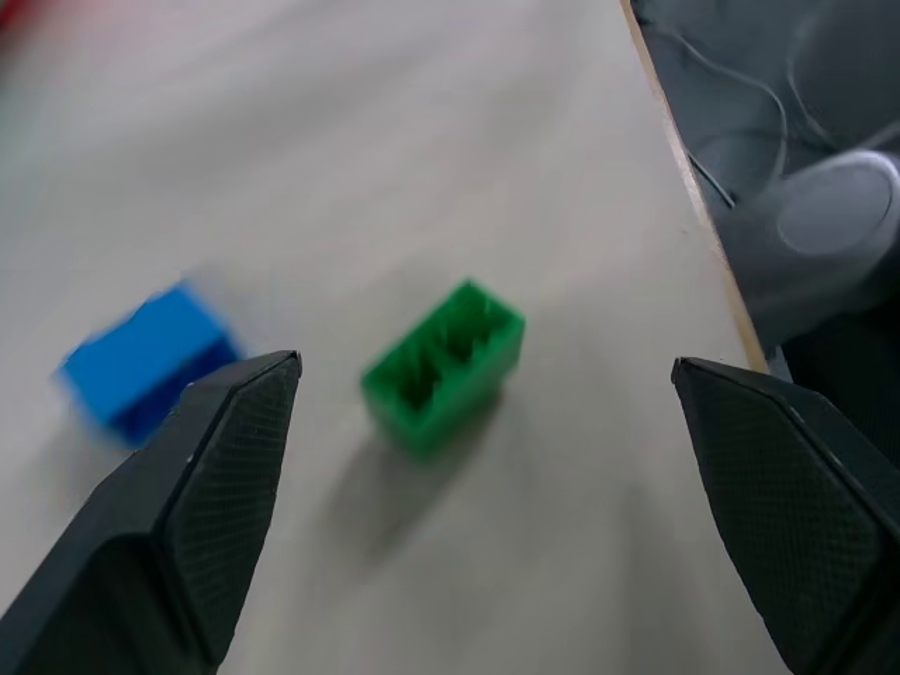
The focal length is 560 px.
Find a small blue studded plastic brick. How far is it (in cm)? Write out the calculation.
Pixel: (142, 359)
Opposite edges: (89, 414), (207, 310)
Size in the image = sqrt((207 - 89)^2 + (414 - 310)^2) = 157 px
Physical size: about 3.1 cm
Depth = focal length * physical size / size in the image = 560 * 3.1 / 157 = 11.1 cm
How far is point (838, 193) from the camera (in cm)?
32.2
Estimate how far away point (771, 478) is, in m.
0.073
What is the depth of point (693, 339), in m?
0.131
